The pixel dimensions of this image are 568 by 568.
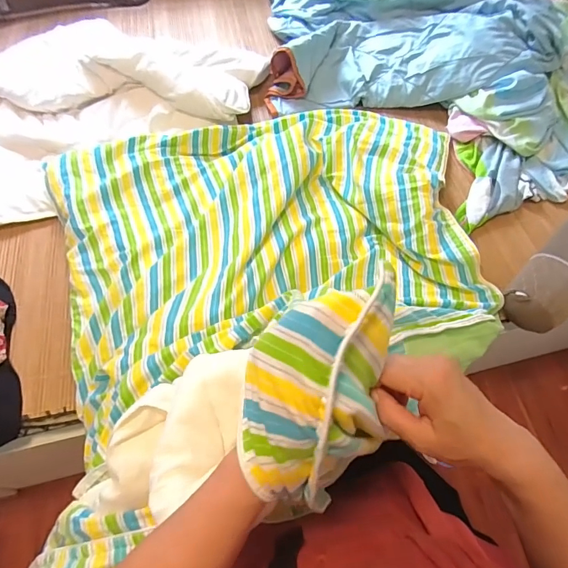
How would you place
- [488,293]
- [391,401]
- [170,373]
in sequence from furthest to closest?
[488,293] > [170,373] > [391,401]

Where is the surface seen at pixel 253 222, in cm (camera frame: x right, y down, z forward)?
(-5.7, -12.0, 78.3)

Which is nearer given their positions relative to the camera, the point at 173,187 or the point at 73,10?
the point at 173,187

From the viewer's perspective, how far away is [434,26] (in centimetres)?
104.2

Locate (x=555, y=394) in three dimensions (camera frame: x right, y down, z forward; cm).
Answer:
(85.9, 35.1, 120.6)

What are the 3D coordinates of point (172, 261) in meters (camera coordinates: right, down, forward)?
(-0.208, -0.043, 0.767)

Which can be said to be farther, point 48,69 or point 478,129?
point 48,69

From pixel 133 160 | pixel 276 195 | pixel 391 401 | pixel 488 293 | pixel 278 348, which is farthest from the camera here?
pixel 133 160

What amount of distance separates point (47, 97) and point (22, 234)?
40.2 cm

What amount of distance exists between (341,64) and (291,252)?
0.662 m

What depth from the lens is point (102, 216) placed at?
2.705 ft

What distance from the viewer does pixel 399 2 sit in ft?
3.531

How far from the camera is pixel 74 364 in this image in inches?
27.99

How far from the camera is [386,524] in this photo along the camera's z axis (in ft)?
1.258

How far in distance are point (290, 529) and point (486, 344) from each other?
1.481ft

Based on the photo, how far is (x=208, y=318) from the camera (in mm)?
637

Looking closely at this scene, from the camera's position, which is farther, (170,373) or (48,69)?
(48,69)

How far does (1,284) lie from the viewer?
2.690 ft

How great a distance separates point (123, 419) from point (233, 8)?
1349mm

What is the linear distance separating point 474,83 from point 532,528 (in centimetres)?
101.7

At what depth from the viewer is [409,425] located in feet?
0.988

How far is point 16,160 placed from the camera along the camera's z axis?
940mm

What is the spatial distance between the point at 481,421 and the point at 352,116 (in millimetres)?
894
